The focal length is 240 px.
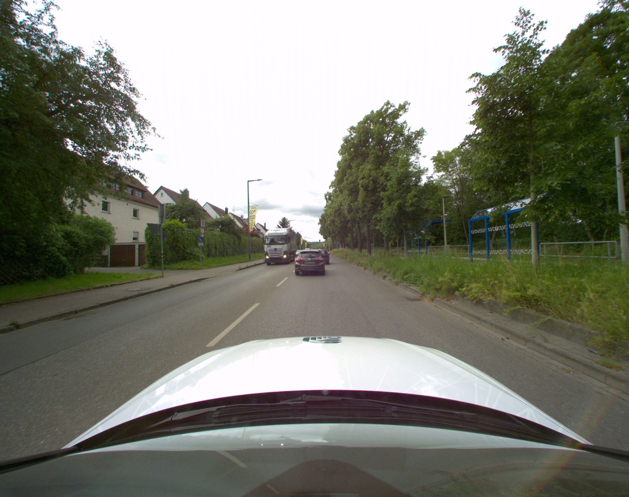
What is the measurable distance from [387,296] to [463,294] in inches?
82.1

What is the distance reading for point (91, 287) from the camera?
9460 mm

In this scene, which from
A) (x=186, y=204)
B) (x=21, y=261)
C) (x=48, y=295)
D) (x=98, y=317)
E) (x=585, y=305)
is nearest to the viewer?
(x=585, y=305)

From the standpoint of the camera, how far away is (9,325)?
517cm

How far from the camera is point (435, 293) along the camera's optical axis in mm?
6851

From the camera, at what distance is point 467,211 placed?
27.6 meters

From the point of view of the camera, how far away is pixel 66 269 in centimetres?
1177

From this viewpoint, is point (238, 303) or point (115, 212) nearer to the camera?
point (238, 303)

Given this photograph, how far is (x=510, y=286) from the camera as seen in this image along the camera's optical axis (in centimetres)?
457

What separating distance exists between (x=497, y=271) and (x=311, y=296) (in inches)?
191

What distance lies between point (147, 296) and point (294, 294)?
556 cm

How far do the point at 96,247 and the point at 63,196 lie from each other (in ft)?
19.6

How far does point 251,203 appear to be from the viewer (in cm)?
3249

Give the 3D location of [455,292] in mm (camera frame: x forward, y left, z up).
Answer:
(5612, -3256, -1057)

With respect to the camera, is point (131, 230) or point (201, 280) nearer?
point (201, 280)

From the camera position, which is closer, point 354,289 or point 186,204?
point 354,289

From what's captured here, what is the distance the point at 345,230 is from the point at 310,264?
2860 centimetres

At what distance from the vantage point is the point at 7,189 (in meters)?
7.36

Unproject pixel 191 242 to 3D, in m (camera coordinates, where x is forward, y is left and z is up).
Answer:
(21.84, 11.85, 0.39)

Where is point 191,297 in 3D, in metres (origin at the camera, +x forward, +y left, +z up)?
(8.04, 4.35, -1.71)

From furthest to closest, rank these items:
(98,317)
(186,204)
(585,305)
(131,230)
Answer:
(131,230) > (186,204) > (98,317) > (585,305)

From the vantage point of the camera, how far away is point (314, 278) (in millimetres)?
12193

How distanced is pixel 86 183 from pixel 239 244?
24.2 meters
